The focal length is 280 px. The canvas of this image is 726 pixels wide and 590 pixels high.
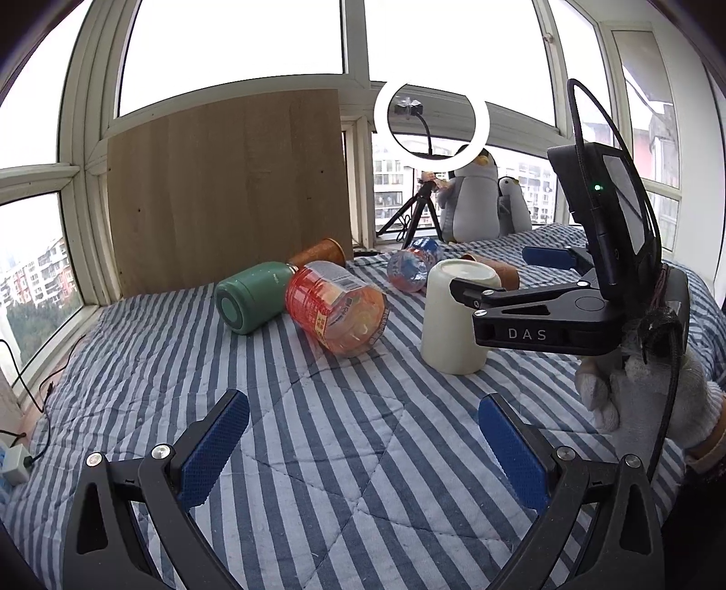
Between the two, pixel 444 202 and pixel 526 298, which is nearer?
pixel 526 298

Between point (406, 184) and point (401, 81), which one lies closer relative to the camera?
point (401, 81)

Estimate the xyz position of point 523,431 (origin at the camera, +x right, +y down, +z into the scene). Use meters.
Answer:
(0.053, 0.041, 0.076)

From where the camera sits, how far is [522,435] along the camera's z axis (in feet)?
0.243

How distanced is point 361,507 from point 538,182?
1217 millimetres

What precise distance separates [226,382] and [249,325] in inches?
3.72

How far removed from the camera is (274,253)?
565mm

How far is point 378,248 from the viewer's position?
0.716 m

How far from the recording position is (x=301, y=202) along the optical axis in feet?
1.809

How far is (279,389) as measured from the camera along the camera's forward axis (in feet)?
0.830

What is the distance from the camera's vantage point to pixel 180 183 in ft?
1.470

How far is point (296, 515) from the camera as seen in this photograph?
0.459ft

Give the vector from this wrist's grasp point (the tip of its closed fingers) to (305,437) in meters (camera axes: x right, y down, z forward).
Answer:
(-0.046, 0.066, 0.070)

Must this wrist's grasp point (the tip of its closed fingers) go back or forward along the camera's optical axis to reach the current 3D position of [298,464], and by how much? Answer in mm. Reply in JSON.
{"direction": "forward", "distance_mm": 47}

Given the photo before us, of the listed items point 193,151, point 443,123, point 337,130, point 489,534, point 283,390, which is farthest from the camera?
point 443,123

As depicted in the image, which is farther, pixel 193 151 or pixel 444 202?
pixel 444 202

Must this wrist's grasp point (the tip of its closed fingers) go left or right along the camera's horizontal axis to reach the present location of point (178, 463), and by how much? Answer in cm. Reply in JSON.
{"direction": "left", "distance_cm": 5.3}

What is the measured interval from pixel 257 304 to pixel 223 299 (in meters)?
0.049

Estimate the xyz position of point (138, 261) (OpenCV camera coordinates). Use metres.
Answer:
(-0.500, -0.106, 0.463)

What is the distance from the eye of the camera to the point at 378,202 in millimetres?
729

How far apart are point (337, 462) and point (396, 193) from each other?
71.2cm

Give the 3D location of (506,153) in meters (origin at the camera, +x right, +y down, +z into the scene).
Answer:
(0.505, -0.554, 0.785)

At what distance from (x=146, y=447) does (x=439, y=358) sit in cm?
29.5

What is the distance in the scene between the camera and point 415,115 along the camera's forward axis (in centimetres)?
53.8

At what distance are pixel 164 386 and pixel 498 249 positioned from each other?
0.721 m

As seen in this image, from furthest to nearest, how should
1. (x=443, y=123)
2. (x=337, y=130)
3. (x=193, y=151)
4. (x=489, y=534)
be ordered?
(x=443, y=123) > (x=337, y=130) > (x=193, y=151) > (x=489, y=534)

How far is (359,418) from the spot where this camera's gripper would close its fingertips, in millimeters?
105
